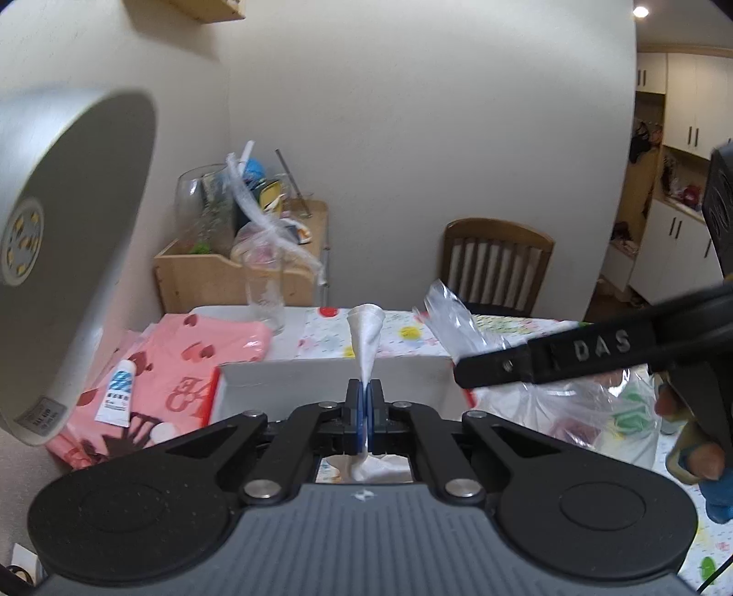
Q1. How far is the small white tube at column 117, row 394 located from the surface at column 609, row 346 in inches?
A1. 21.6

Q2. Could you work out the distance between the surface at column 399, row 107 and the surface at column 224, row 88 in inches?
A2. 23.6

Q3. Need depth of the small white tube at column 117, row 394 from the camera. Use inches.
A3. 15.5

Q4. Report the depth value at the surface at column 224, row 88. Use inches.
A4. 35.6

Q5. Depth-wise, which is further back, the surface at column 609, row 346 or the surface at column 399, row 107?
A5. surface at column 399, row 107

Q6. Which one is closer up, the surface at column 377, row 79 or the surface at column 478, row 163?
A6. surface at column 377, row 79

